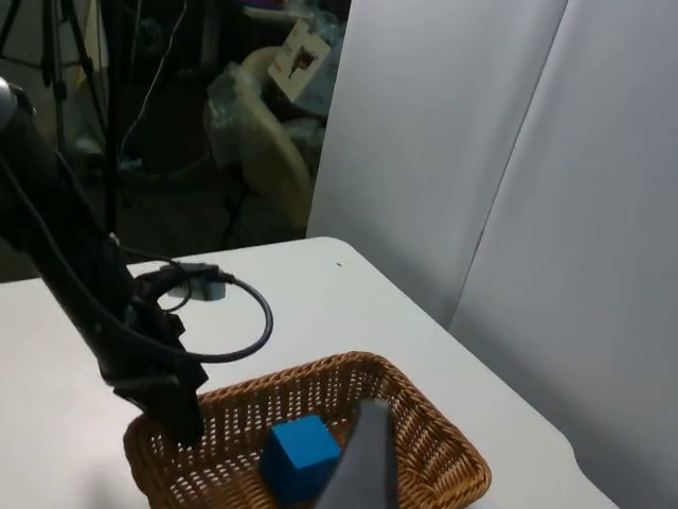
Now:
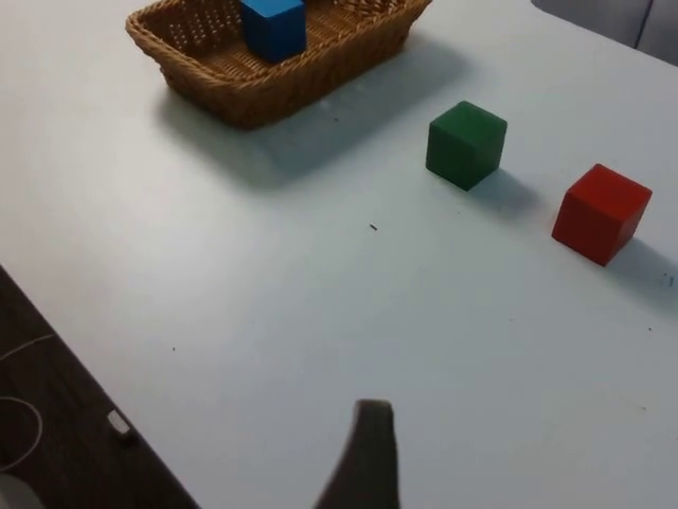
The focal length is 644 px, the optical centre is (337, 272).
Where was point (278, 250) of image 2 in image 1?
out of view
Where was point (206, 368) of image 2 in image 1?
out of view
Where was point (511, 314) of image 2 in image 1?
out of view
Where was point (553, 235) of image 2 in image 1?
out of view
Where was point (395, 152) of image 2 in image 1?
out of view
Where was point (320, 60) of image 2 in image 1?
out of view
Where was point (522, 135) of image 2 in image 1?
out of view
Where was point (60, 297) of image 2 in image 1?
out of view
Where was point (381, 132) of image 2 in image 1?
out of view
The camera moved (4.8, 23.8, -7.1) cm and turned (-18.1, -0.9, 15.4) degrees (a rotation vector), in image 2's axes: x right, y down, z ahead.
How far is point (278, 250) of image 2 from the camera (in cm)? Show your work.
Match in image 1: out of view, so can't triangulate
Estimated depth ~ 53.7 cm
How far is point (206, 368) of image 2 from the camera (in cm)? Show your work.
Match in image 1: out of view, so can't triangulate
Estimated depth ~ 46.1 cm
